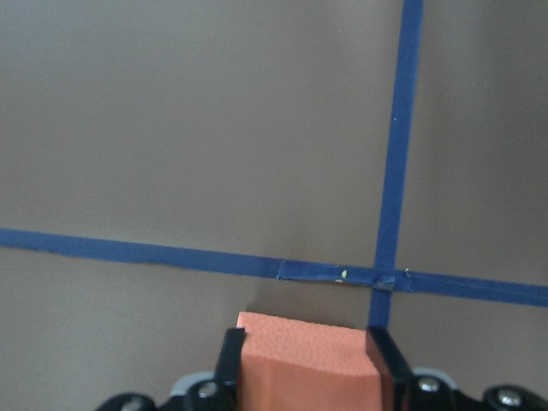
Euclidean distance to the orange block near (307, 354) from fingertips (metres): 0.011
